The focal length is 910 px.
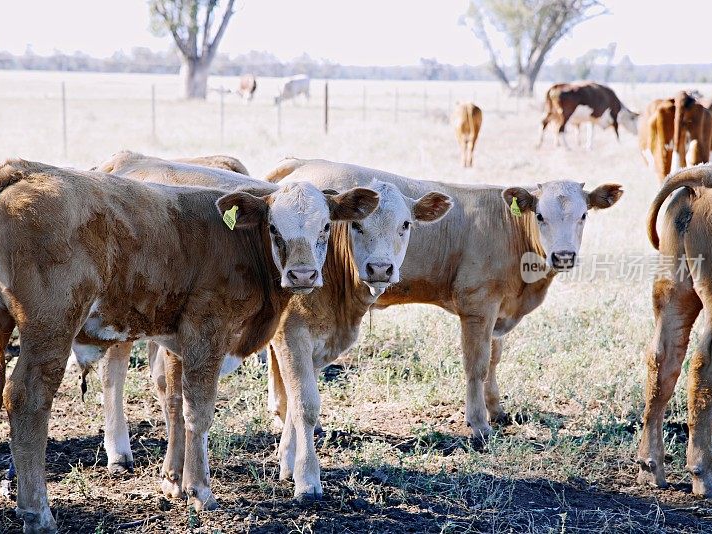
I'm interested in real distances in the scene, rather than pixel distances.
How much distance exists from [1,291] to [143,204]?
0.90m

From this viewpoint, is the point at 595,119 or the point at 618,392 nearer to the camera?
the point at 618,392

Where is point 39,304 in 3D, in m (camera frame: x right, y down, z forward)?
(-1.50, 0.18, 4.30)

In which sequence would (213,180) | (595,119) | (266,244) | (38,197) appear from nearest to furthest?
1. (38,197)
2. (266,244)
3. (213,180)
4. (595,119)

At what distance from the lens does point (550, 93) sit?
28.1 metres

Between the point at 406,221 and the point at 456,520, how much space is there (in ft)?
6.06

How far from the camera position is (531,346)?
813 centimetres

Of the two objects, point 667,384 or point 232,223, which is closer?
point 232,223

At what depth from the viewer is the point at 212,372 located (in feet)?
16.6

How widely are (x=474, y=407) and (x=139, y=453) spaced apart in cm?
242

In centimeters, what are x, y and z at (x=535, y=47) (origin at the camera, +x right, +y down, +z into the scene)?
(1147, -1403, 5828)

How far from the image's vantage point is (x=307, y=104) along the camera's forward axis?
47248 millimetres

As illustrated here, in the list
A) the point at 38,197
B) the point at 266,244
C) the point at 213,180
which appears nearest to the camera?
the point at 38,197

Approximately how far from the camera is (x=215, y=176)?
21.4ft

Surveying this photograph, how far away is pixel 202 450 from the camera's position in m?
5.14

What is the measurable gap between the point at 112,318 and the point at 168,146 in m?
20.0

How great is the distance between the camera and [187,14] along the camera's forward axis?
44.4 metres

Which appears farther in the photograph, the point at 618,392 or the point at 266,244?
the point at 618,392

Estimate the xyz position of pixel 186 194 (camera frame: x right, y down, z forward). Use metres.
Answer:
(-0.99, -0.42, 5.27)

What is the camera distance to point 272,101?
50.0 metres

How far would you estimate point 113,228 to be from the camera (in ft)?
15.2

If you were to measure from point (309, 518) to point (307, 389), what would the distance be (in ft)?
2.78

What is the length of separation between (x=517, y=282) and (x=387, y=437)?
5.17 ft
